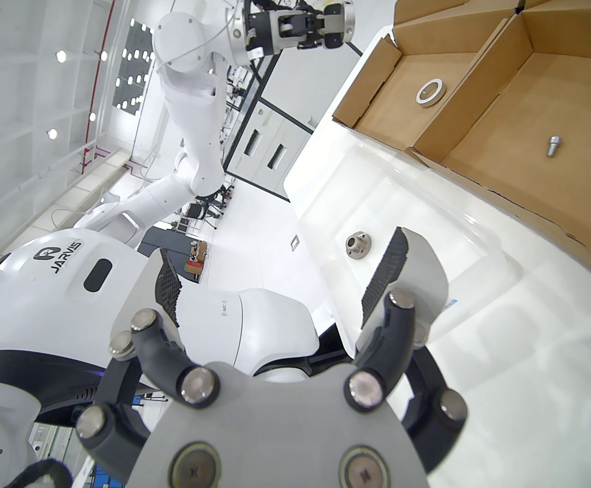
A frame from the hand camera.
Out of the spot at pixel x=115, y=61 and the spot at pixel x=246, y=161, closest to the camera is the spot at pixel x=246, y=161.
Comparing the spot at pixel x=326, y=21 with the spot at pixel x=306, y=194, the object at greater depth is the spot at pixel x=306, y=194.
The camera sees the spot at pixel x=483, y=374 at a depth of 217 millimeters.
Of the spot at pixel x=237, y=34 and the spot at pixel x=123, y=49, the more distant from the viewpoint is the spot at pixel x=123, y=49.
